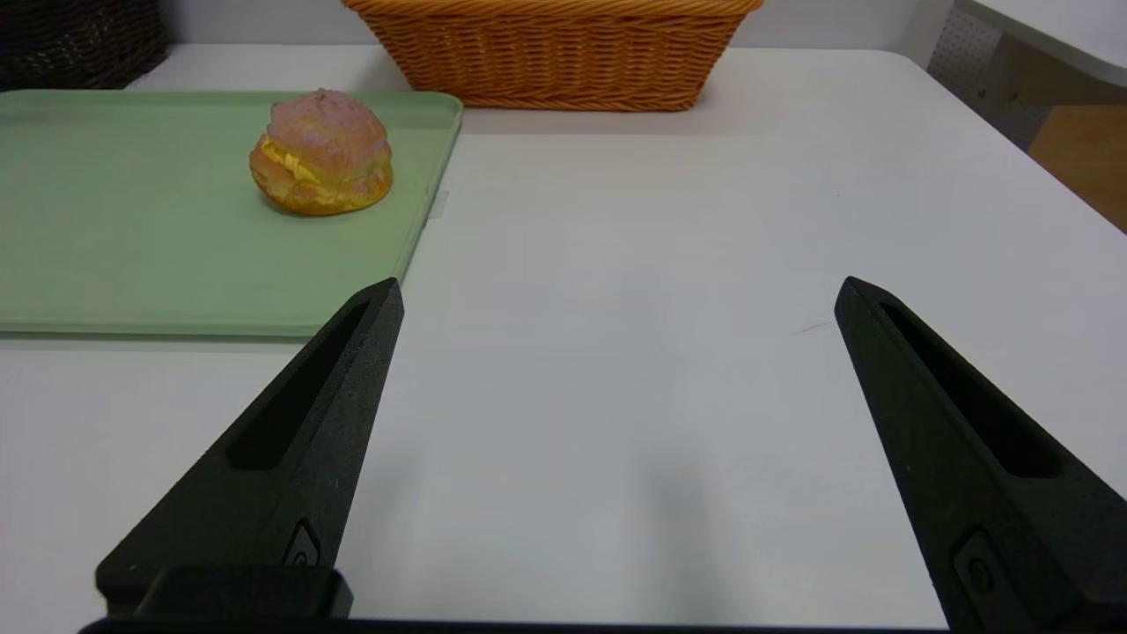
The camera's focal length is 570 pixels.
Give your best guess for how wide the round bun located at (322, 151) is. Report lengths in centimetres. 7.8 centimetres
